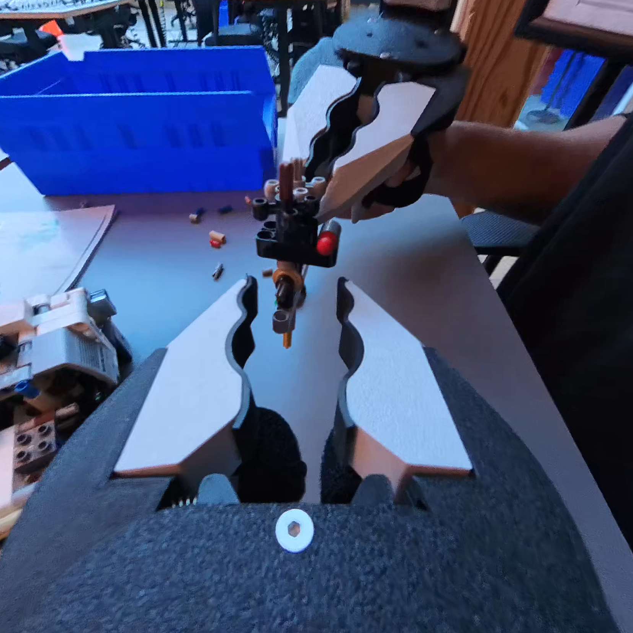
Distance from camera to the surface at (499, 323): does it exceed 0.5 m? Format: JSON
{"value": false}

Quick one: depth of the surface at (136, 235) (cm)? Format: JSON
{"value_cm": 30.7}

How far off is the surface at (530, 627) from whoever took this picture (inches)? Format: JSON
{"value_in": 1.7}

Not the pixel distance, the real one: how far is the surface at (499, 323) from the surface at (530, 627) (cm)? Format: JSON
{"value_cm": 23.7}

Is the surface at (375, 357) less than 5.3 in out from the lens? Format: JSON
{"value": true}

